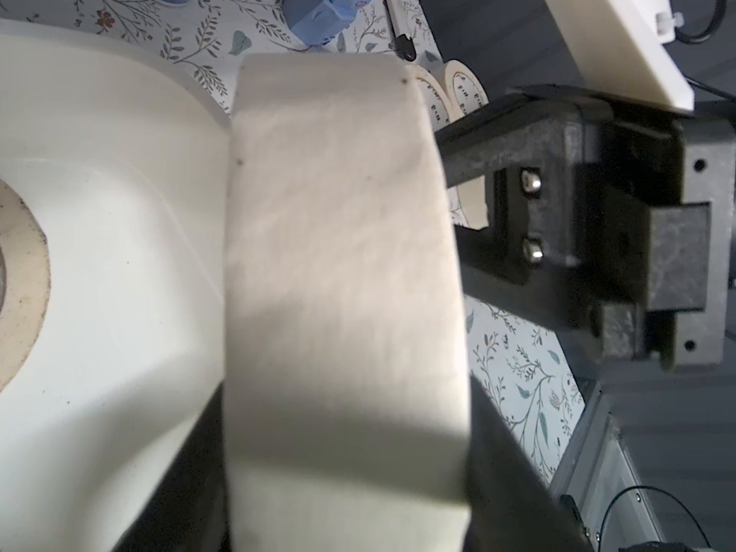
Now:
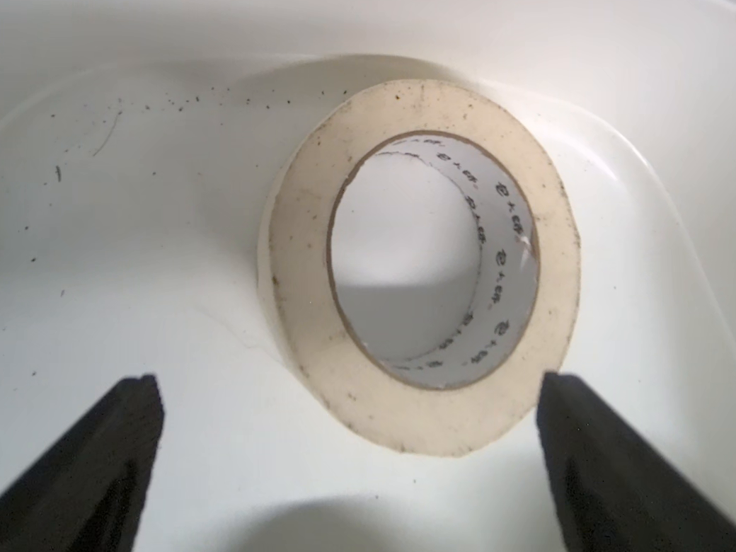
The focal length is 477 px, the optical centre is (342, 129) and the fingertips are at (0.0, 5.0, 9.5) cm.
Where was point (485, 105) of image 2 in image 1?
out of view
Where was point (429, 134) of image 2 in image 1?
out of view
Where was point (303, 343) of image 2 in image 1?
out of view
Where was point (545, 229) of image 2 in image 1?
[8, 239]
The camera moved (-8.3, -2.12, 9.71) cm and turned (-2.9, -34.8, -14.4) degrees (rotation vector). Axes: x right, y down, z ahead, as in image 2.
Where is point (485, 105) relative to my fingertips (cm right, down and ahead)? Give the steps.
Same point in image 1: out of view, so can't triangulate
Estimated depth ≈ 18.1 cm
Right of the camera = (x − centre x) × depth ÷ focal length = (485 − 342) × 18.1 ÷ 477 = 5.4 cm
Down from the camera = (y − centre y) × depth ÷ focal length = (105 − 129) × 18.1 ÷ 477 = -0.9 cm
From the fingertips = (right, down, depth) − fingertips = (5.4, -0.9, 18.1) − (0.0, 5.0, 9.5) = (5.4, -5.9, 8.6) cm
If I closed now, would that point be between the fingertips? no
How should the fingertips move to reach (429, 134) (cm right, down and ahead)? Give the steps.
Same point in image 1: out of view, so can't triangulate
Estimated depth ≈ 17.3 cm
Right of the camera = (x − centre x) × depth ÷ focal length = (429 − 342) × 17.3 ÷ 477 = 3.2 cm
Down from the camera = (y − centre y) × depth ÷ focal length = (134 − 129) × 17.3 ÷ 477 = 0.2 cm
From the fingertips = (right, down, depth) − fingertips = (3.2, 0.2, 17.3) − (0.0, 5.0, 9.5) = (3.2, -4.8, 7.8) cm
If I closed now, would that point be between the fingertips? no
